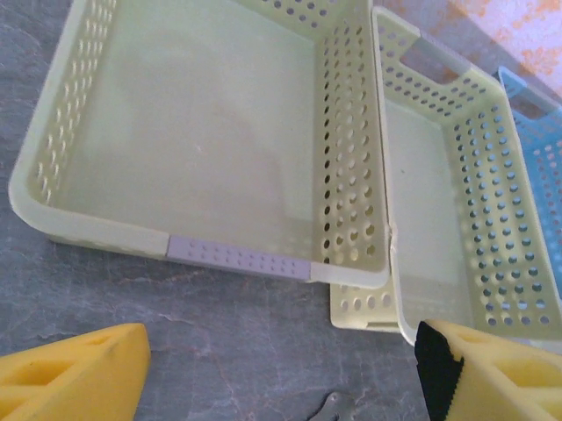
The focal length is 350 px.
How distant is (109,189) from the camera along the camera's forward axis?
0.230 metres

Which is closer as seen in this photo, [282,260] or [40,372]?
[40,372]

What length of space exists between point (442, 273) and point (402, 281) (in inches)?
2.40

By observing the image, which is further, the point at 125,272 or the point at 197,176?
the point at 197,176

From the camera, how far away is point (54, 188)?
0.188 m

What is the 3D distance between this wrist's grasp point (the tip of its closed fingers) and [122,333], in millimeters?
40

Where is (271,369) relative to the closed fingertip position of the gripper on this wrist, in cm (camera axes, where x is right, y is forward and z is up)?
(-0.5, 15.7, -8.1)

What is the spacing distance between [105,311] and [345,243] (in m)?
0.168

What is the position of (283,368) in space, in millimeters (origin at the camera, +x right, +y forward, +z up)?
(5, 255, -117)

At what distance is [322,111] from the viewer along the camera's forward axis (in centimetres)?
33.4

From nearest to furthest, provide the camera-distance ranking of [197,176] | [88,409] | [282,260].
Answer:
1. [88,409]
2. [282,260]
3. [197,176]

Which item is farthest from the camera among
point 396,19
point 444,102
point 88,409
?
point 444,102

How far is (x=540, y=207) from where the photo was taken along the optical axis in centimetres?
52.1

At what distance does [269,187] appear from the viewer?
294 millimetres

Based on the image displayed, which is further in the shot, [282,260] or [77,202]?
[77,202]

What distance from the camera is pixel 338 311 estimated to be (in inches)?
10.75

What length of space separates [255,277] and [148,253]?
0.402 ft

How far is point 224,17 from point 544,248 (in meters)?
0.378

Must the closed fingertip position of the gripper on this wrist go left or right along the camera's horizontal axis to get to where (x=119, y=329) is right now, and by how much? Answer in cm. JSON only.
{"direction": "left", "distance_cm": 4.0}

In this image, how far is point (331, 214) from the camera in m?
0.281

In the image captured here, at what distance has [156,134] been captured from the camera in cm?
25.8

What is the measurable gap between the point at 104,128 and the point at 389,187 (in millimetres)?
204

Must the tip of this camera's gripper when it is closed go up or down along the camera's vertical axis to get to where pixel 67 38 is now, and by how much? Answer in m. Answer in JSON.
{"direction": "up", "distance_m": 0.120}

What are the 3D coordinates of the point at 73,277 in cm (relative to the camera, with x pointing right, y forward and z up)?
(-12.3, 20.8, -4.0)

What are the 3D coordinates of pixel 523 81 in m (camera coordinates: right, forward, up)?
(0.319, 0.442, 0.169)

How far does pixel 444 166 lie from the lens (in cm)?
43.2

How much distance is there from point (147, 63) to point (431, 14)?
35.0 cm
